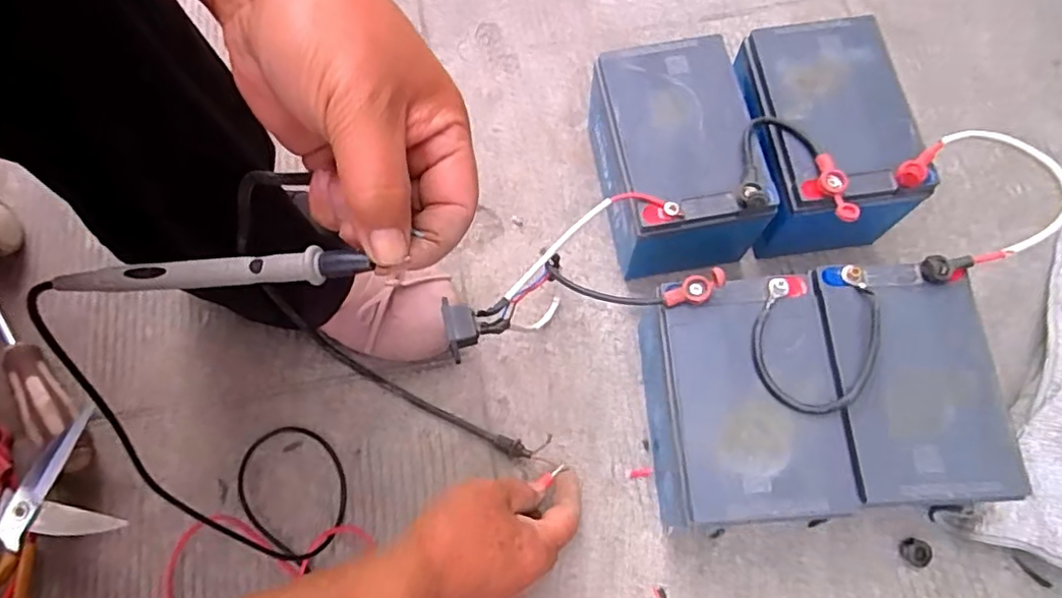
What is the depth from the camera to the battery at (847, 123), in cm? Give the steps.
Edges: (822, 20), (849, 246)
Physical span across the line of sight ≈ 17.6 cm
Span in pixels = √((849 − 822)² + (246 − 20)²) = 228 px
Focal length ≈ 620 px
Distance = focal length × physical span ÷ span in pixels = 620 × 17.6 ÷ 228 = 47.9 cm
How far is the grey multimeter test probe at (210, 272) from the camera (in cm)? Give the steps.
Edges: (51, 280), (371, 266)
Physical span across the line of sight ≈ 12.3 cm
Span in pixels = √((371 − 51)² + (280 − 266)²) = 320 px
Distance = focal length × physical span ÷ span in pixels = 620 × 12.3 ÷ 320 = 23.8 cm
